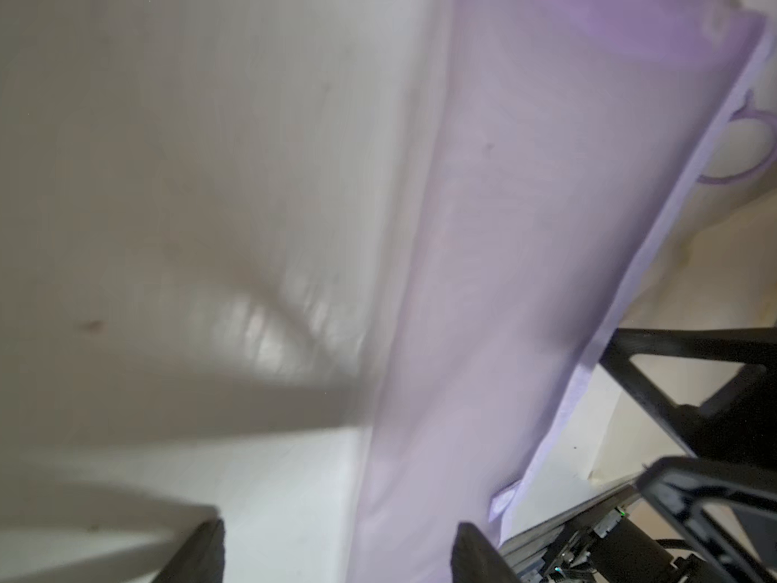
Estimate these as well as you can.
In the gripper's own frame, what is the left/right and up/down move toward the purple pouch seen at [596, 93]?

2.3 in to the right and 3.7 in up

Ignoring left-right and up-down, how far ahead of the fingers along the gripper's pointing direction is the purple pouch seen at [596, 93]?

1.4 in

